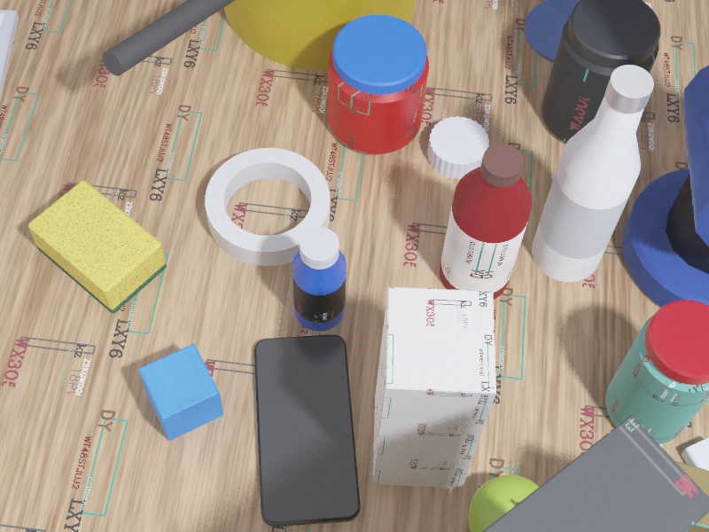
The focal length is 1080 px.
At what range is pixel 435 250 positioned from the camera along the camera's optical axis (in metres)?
0.945

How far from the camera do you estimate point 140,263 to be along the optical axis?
34.90 inches

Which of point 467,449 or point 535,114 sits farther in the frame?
point 535,114

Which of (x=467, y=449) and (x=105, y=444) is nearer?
(x=467, y=449)

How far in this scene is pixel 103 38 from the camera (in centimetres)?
105.4

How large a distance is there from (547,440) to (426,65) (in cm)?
33.7

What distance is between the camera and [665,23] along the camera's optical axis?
1.087 m

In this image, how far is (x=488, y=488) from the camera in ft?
2.586

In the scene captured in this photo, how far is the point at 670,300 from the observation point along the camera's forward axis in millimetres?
904

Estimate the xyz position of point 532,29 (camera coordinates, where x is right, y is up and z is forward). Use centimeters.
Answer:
(17.6, 23.4, 107.2)

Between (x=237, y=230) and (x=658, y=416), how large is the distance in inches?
14.73

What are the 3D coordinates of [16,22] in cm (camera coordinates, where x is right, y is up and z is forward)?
(-33.0, 23.7, 105.4)

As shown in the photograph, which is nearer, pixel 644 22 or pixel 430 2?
pixel 644 22

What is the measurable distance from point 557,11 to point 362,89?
0.280 meters

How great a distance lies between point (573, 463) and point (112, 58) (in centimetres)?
51.7

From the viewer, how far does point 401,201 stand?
3.181 feet

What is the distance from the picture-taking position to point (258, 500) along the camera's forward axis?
2.717 feet
